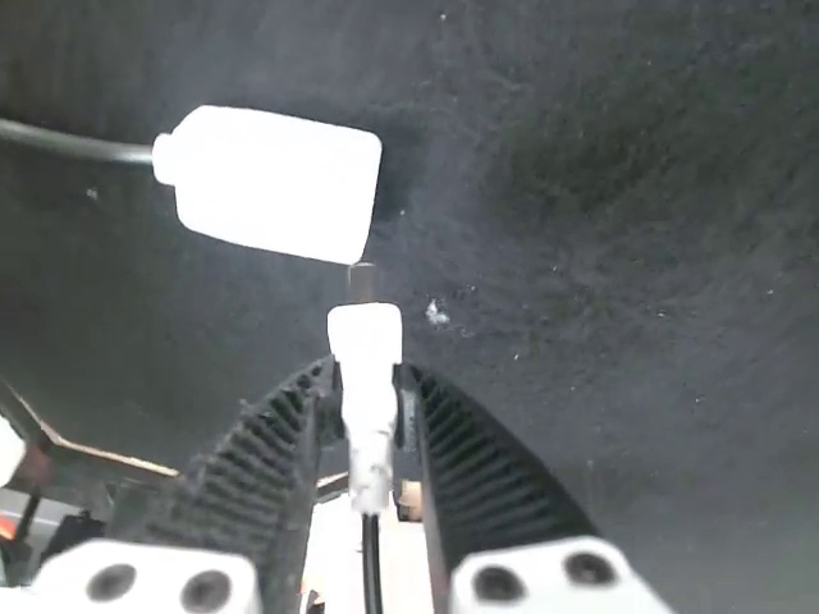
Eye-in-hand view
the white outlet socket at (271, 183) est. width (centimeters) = 3
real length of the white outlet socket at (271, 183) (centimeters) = 6
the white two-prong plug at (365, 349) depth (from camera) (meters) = 0.13
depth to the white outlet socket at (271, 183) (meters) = 0.14
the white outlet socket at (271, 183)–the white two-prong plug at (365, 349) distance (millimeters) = 46
